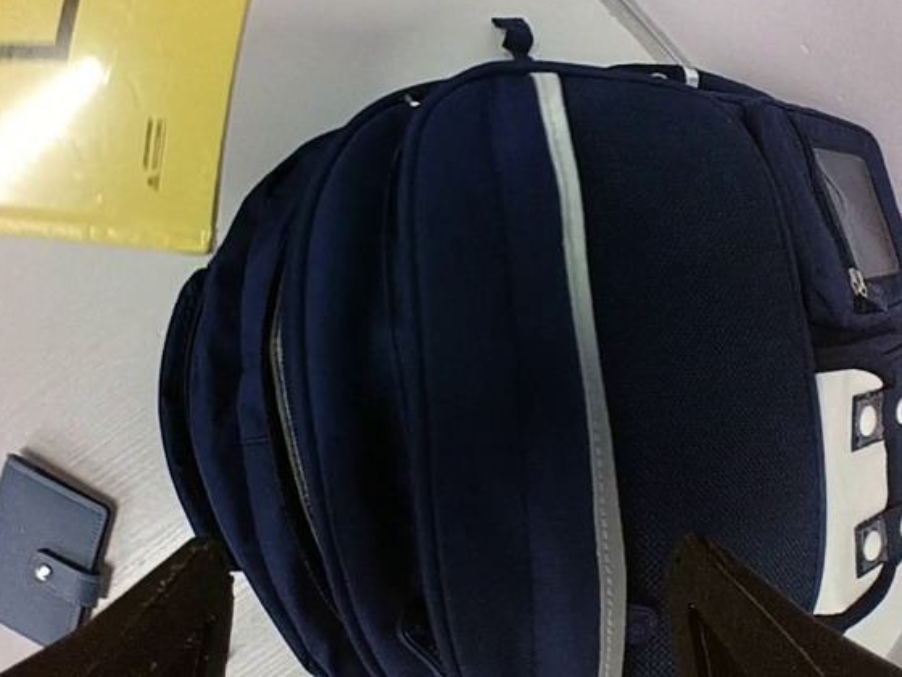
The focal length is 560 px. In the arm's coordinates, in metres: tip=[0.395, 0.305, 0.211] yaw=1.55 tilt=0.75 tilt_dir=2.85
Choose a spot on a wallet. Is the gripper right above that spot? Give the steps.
Wallet: at (37, 584)
Where the gripper would land: (367, 477)
Offset right in the picture ≈ -0.197 m
Offset up in the picture ≈ -0.079 m
Picture right, in the arm's axes = (cos(yaw), sin(yaw)) = (cos(1.55), sin(1.55)) = (0.021, 1.000)
Picture up, in the arm's axes = (-sin(yaw), cos(yaw)) = (-1.000, 0.021)
Move = offset right × picture right + offset up × picture up = -0.197 × (0.021, 1.000) + (-0.079) × (-1.000, 0.021) = (0.075, -0.199) m
Goal = tip + move = (0.395, 0.305) + (0.075, -0.199) = (0.470, 0.106) m
Length of the move = √(0.075² + (-0.199)²) = 0.213 m
Lined up (within 0.02 m)? 0.213 ≥ 0.02, so no
